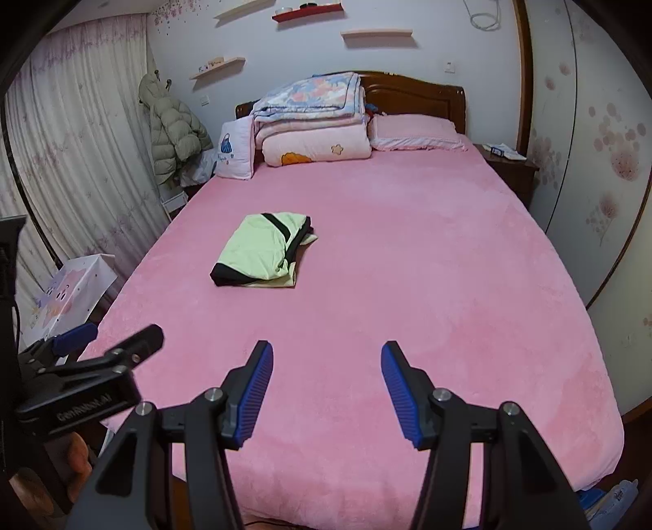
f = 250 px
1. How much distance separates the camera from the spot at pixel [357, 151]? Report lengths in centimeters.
About 122.0 cm.
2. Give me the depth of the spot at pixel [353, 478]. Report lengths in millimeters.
About 322 mm.
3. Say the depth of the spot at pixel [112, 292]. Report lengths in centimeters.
About 134.5 cm.
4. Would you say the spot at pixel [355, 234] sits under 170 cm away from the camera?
Yes.
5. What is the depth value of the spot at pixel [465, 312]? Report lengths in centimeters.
About 52.6 cm.
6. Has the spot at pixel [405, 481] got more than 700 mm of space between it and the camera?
No.
